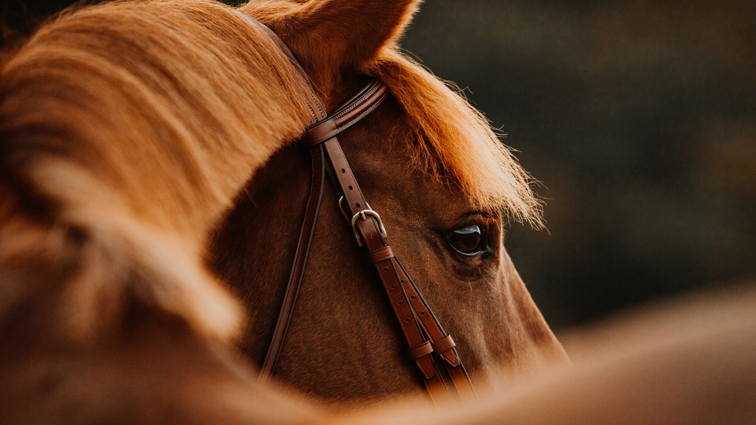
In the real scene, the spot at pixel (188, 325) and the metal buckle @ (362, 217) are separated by 31.6cm, point to point.
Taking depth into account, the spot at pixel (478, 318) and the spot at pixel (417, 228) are 10.8cm apart.
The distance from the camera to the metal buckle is 69.2cm.
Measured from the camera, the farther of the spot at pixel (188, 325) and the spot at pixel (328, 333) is the spot at pixel (328, 333).
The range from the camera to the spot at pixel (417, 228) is 72.6cm.
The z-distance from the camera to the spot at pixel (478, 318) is 75.5cm.
